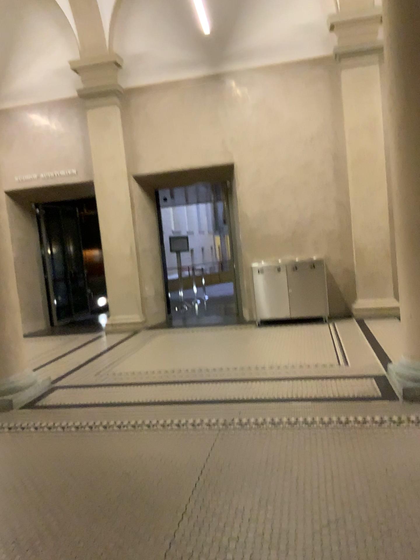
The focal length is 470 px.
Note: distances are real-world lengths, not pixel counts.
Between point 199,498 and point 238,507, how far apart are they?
0.81ft

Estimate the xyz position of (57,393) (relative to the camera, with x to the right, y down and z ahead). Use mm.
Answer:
(-1538, 1212, 4730)

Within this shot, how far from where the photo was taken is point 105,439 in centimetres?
361

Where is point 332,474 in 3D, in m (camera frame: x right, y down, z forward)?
(0.73, 1.19, 2.77)

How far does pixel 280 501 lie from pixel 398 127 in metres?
3.00

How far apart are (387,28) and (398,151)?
1.03 metres

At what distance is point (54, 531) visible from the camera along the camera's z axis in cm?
246

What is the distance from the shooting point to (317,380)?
454 centimetres

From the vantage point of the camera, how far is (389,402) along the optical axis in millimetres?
3836

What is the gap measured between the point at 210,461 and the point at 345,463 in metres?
0.86

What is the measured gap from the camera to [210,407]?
412cm

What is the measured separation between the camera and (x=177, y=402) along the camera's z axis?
432cm

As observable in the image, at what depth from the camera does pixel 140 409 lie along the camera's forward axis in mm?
4215

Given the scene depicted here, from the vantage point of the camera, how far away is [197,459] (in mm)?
3131

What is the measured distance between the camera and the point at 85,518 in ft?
8.36

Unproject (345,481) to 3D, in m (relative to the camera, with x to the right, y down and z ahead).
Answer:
(0.78, 1.19, 2.68)
